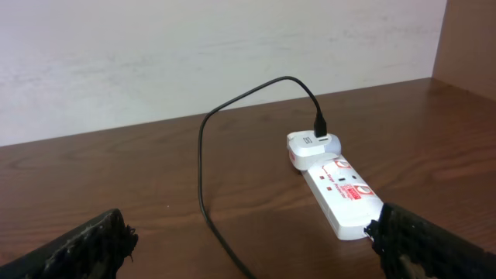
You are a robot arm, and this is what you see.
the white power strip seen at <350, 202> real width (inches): 2.5
